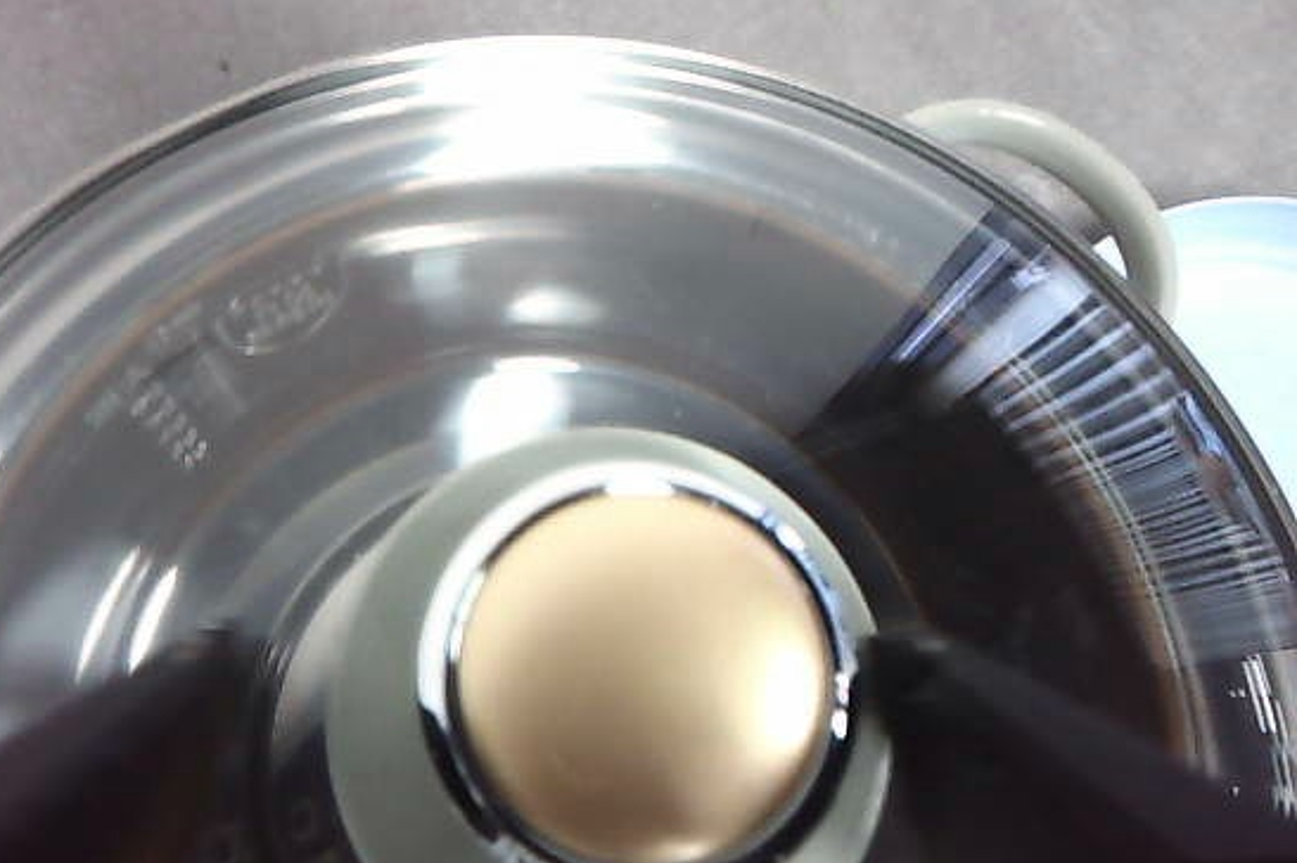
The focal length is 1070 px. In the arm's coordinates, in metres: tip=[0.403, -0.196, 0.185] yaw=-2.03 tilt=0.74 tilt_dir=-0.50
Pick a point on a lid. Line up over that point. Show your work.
Lid: at (404, 266)
Where the gripper would land: (555, 650)
Offset right in the image ≈ -0.028 m
Offset up in the image ≈ 0.083 m
Image right, in the arm's axes = (cos(yaw), sin(yaw)) = (cos(-2.03), sin(-2.03)) = (-0.443, -0.896)
Image up, in the arm's axes = (-sin(yaw), cos(yaw)) = (0.896, -0.443)
Move = offset right · image right + offset up · image up = -0.028 · (-0.443, -0.896) + 0.083 · (0.896, -0.443) = (0.087, -0.012) m
Target = tip + move = (0.403, -0.196) + (0.087, -0.012) = (0.490, -0.208) m
Length of the move = √(0.087² + (-0.012)²) = 0.088 m
Lined up to begin with (within 0.02 m)? 0.088 ≥ 0.02, so no
